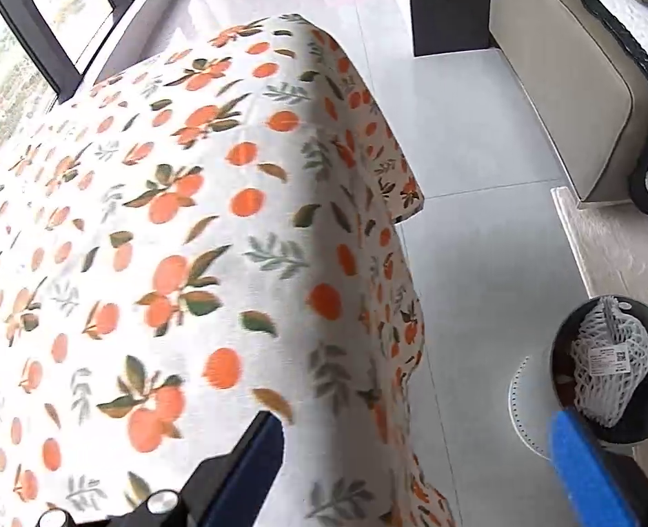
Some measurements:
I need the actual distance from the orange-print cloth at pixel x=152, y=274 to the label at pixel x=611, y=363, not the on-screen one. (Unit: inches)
20.9 inches

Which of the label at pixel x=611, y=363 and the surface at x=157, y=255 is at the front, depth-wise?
the surface at x=157, y=255

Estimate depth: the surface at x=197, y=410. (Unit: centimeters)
19.4 centimeters

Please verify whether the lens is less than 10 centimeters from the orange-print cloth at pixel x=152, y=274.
no

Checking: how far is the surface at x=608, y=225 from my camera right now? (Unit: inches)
32.4 inches

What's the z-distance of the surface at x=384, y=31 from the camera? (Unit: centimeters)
138.8 centimeters

